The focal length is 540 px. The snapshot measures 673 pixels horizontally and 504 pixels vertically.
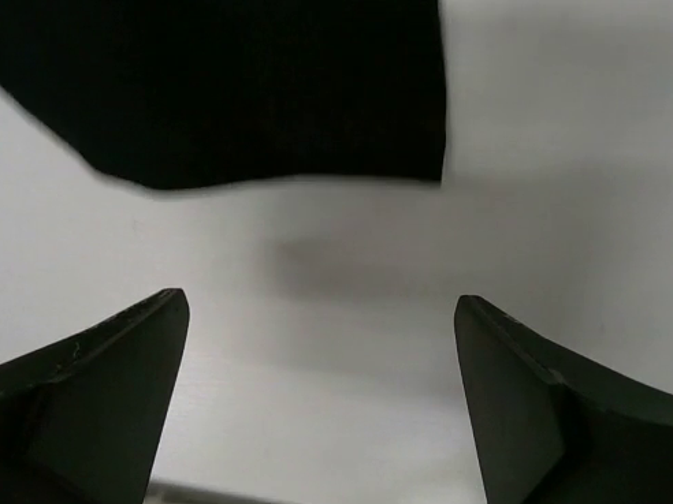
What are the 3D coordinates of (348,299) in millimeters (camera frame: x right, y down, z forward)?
(4, 17, 194)

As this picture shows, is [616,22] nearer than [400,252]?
Yes

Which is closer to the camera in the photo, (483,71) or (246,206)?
(483,71)

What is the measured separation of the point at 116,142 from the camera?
0.178 m

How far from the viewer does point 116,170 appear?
0.606ft

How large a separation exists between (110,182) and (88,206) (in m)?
0.017

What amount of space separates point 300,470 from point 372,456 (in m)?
0.042

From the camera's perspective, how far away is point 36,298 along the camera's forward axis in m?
0.236

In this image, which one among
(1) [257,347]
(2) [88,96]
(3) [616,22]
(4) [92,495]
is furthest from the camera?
(1) [257,347]

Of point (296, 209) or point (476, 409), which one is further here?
point (296, 209)

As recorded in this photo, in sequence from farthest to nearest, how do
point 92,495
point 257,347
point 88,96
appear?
point 257,347, point 88,96, point 92,495

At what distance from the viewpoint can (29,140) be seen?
0.188 meters

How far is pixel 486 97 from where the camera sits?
0.469 ft

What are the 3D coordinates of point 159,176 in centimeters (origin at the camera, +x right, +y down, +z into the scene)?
(-6.0, -2.6, 18.2)

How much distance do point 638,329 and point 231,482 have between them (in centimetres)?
21.3

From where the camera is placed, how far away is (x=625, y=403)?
0.242 ft

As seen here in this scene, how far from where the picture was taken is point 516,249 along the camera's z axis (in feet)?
0.545

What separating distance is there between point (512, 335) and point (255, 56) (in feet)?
0.334

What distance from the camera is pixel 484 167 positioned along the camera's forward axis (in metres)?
0.154

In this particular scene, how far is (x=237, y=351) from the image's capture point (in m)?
0.223

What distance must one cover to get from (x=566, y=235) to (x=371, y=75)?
75 millimetres

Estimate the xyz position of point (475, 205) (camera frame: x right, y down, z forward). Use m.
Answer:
(0.042, -0.014, 0.161)

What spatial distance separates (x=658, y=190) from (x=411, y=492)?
0.175m
